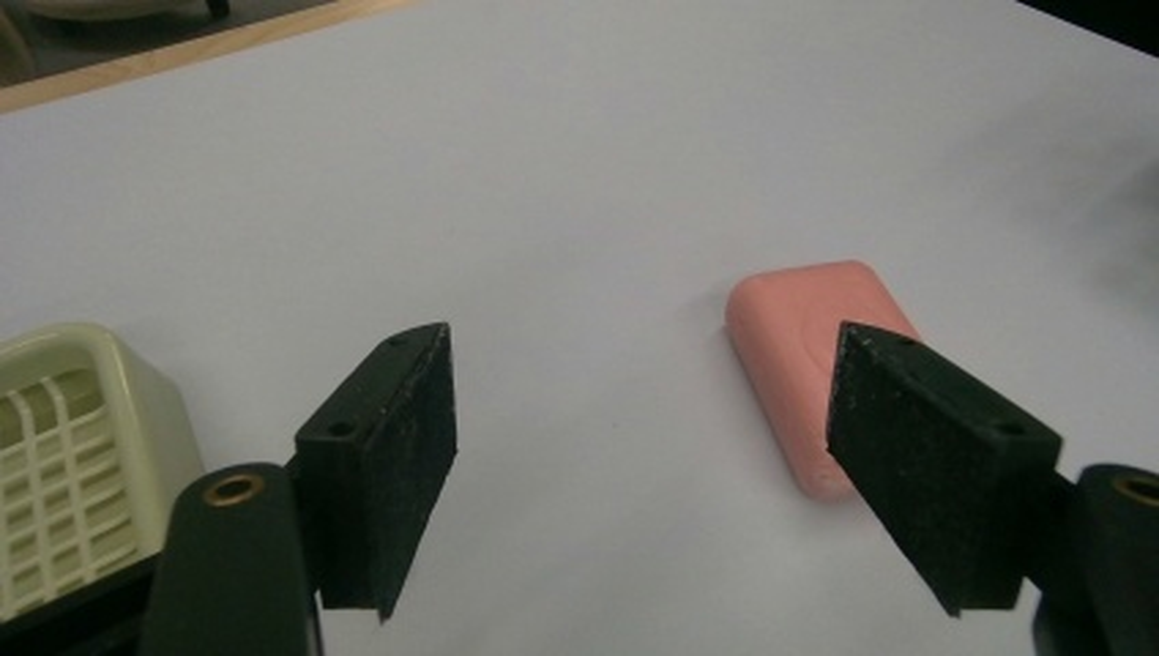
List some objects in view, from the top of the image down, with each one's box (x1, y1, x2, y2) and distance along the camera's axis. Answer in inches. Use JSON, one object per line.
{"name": "pink soap bar", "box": [727, 262, 918, 500], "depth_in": 7.5}
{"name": "cream plastic basket", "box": [0, 323, 202, 623], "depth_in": 6.8}

